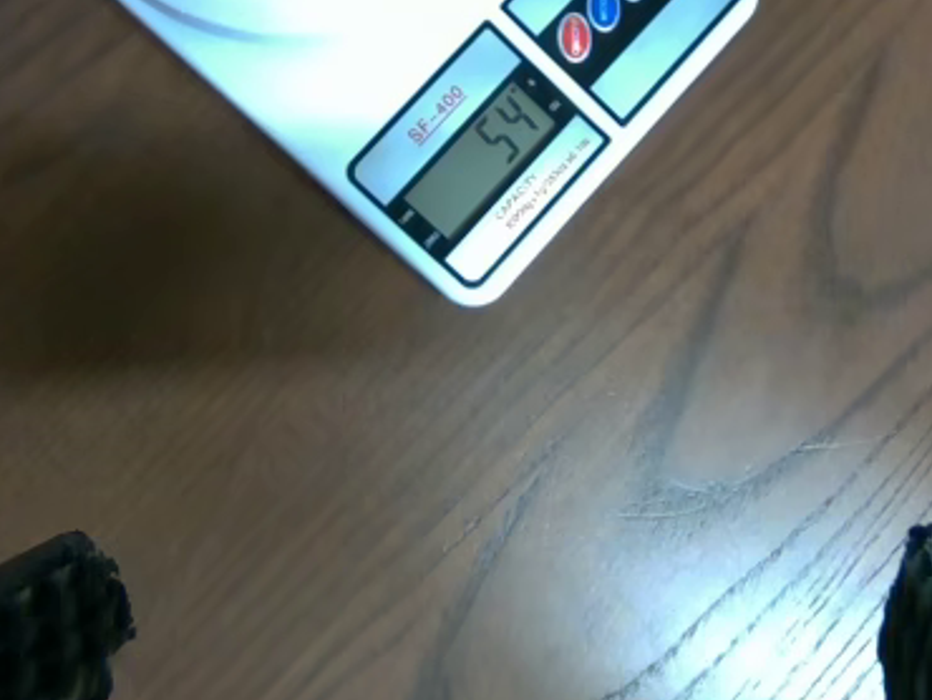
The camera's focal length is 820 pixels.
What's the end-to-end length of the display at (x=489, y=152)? 5.2 centimetres.
